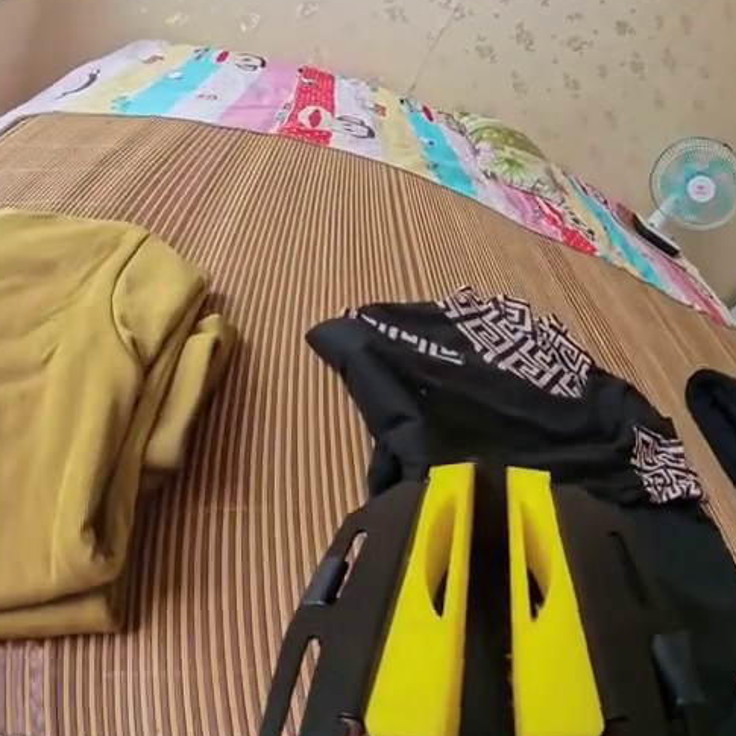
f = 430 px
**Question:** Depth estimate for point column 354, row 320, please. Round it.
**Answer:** 17 inches

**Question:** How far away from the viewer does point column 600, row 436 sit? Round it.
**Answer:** 17 inches

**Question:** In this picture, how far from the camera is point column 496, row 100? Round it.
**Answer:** 60 inches

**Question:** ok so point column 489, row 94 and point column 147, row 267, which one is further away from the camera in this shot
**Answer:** point column 489, row 94

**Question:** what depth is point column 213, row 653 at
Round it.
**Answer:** 9 inches

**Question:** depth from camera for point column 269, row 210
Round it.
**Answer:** 25 inches

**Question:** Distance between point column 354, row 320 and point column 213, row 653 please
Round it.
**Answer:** 12 inches

